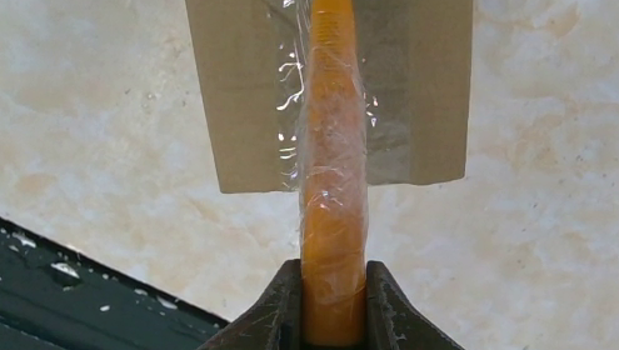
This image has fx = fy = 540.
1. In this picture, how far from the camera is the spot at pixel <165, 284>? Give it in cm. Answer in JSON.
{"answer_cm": 35.8}
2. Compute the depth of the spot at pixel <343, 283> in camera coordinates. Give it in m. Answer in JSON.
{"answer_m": 0.121}
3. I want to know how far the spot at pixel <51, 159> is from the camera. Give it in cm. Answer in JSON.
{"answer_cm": 32.3}
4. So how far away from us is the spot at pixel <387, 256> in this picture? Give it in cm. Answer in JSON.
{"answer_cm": 35.9}
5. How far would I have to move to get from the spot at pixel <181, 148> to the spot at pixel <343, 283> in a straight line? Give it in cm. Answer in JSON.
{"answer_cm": 22.2}
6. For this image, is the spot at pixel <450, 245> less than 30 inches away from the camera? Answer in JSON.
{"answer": true}
